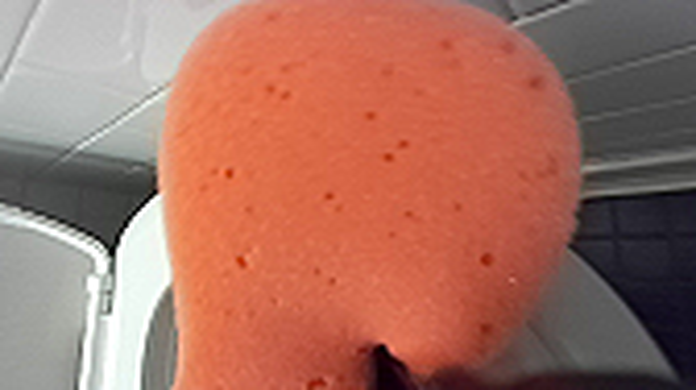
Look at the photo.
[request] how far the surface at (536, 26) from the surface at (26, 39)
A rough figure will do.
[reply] 0.41 metres
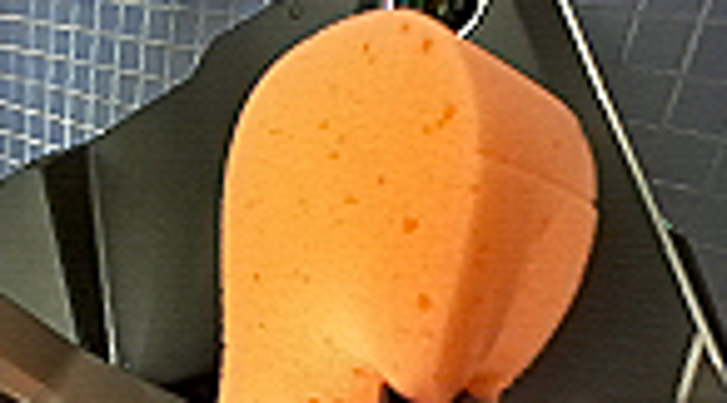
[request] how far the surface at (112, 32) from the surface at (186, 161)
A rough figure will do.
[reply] 0.45 metres
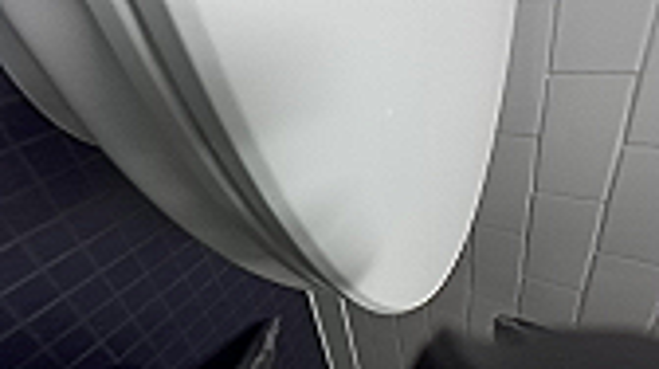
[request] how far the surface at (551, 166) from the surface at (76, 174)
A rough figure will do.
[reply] 0.62 metres
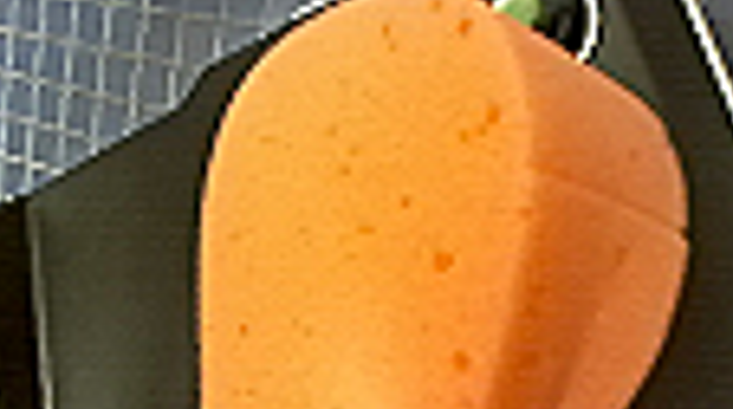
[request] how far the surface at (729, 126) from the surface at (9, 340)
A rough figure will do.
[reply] 0.41 metres
